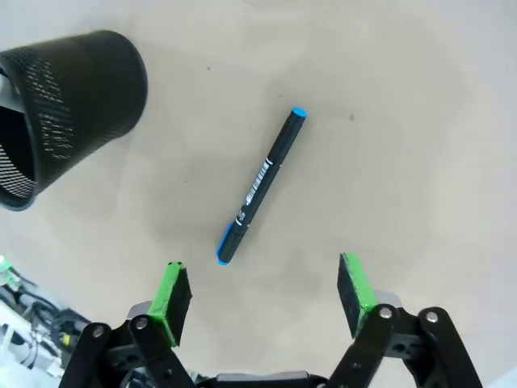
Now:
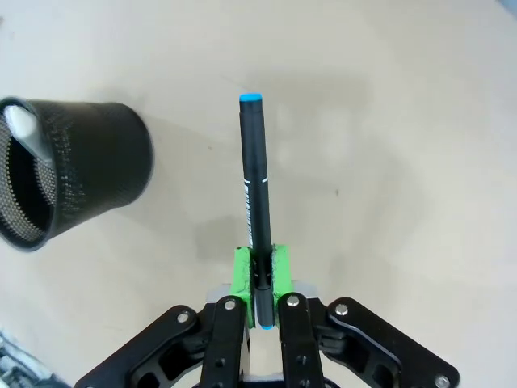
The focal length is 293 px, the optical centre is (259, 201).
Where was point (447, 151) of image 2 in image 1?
[479, 86]
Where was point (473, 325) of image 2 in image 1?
[486, 272]
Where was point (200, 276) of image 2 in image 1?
[206, 206]
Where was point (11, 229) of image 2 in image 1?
[3, 186]
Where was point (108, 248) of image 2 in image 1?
[109, 182]
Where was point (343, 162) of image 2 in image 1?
[362, 87]
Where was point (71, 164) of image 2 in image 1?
[49, 112]
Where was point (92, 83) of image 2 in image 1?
[76, 13]
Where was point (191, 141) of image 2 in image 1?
[188, 63]
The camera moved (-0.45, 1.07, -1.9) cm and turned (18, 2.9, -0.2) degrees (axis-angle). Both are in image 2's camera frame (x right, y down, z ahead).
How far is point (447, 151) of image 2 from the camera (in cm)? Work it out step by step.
Same point in image 1: (479, 86)
Lens distortion: too large to triangulate
Depth by eye ≈ 17.2 cm
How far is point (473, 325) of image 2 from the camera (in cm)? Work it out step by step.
Same point in image 1: (486, 272)
Lens distortion: too large to triangulate
Depth by eye ≈ 19.8 cm
